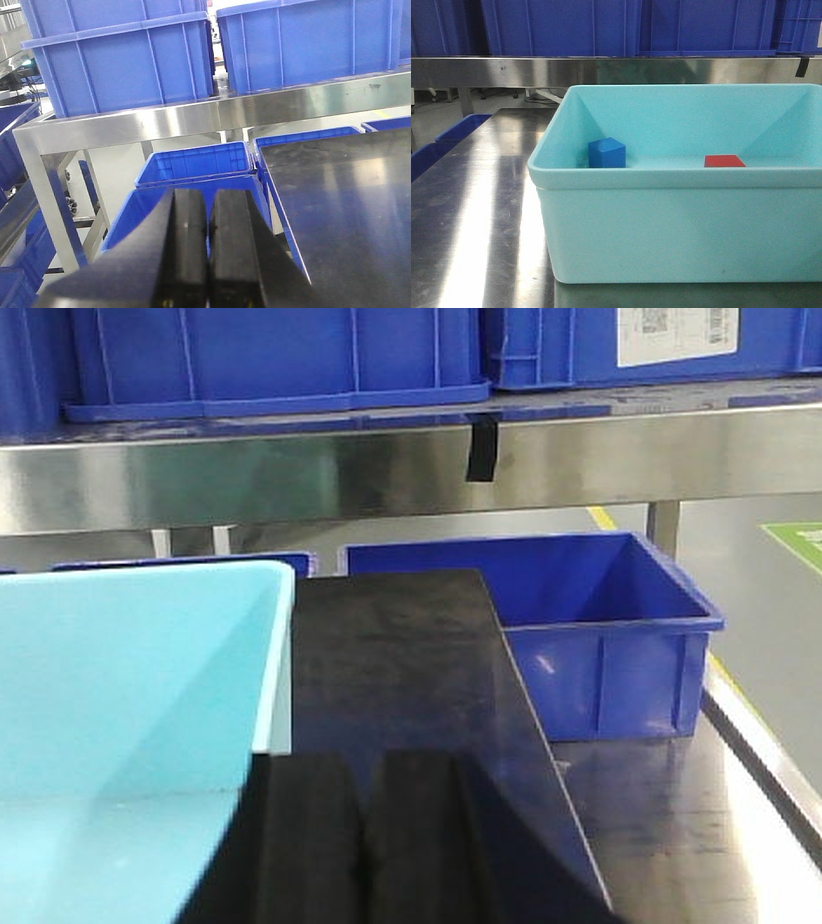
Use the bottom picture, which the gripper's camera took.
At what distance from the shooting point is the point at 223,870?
9.1 centimetres

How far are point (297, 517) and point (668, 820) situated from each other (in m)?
0.670

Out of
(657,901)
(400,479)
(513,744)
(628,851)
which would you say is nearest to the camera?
(513,744)

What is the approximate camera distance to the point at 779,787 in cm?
107.1

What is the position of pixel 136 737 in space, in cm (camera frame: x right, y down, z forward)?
(-11.5, 5.0, 36.5)

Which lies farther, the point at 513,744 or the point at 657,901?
the point at 657,901

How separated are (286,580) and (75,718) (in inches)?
4.28

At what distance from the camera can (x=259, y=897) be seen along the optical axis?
85 millimetres

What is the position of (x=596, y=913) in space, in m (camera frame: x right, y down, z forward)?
(0.017, 0.028, 0.086)

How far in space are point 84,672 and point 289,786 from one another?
275 millimetres

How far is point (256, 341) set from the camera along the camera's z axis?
707 millimetres

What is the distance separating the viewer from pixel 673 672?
1.159 m

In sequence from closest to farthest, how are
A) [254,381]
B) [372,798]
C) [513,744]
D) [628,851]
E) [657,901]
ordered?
[372,798] → [513,744] → [254,381] → [657,901] → [628,851]

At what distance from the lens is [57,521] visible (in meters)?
0.566

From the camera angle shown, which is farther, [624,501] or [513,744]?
[624,501]

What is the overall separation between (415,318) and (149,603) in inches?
17.75

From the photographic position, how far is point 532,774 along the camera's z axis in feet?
1.287

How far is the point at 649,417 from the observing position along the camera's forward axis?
56.7 centimetres

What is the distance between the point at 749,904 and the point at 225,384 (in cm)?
71.8

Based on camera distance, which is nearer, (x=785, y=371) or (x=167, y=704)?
(x=167, y=704)

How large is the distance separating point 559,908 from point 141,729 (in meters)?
0.307

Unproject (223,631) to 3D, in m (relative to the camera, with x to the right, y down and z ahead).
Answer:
(-0.076, 0.006, 0.351)

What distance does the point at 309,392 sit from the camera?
724 mm
